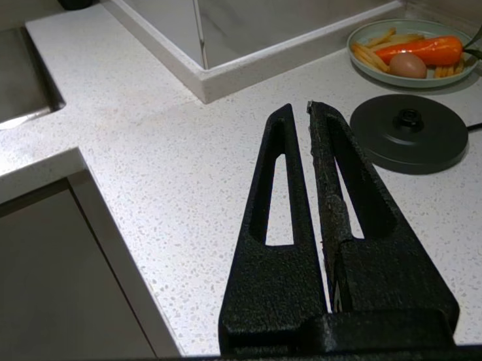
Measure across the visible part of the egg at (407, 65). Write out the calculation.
Actual size ~ 4.9 cm
Opposite edges: (389, 65), (426, 65)
Size in pixels = 426 - 389 = 37 px
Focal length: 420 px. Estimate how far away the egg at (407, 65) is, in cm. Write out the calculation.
Distance from the camera = focal length * actual size / size in pixels = 420 * 4.9 / 37 = 55.6 cm
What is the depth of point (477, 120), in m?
0.537
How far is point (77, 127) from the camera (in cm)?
56.1
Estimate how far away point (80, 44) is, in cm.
75.2
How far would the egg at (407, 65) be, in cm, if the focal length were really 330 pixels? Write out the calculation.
Distance from the camera = focal length * actual size / size in pixels = 330 * 4.9 / 37 = 43.7 cm
